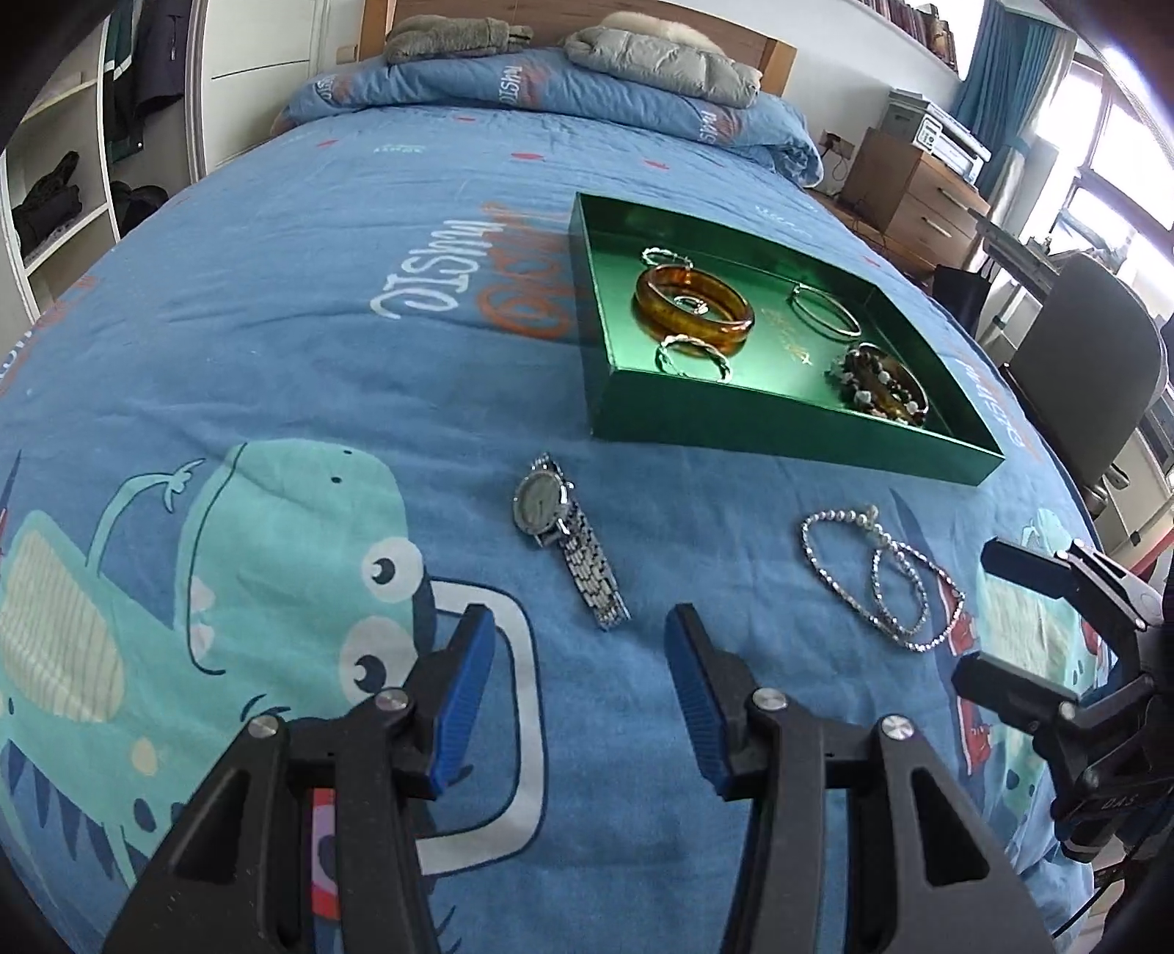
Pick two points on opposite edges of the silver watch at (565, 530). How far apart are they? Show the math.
Real size ≈ 5.6 cm
Endpoints: (523, 478), (623, 601)
Size in pixels = √((623 − 523)² + (601 − 478)²) = 159 px
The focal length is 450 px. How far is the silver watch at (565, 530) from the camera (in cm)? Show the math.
Depth = focal length × real size ÷ size in pixels = 450 × 5.6 ÷ 159 = 15.8 cm
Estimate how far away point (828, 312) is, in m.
0.321
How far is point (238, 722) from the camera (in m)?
0.101
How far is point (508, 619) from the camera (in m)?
0.140
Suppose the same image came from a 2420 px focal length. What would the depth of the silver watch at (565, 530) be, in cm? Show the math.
Depth = focal length × real size ÷ size in pixels = 2420 × 5.6 ÷ 159 = 85.2 cm
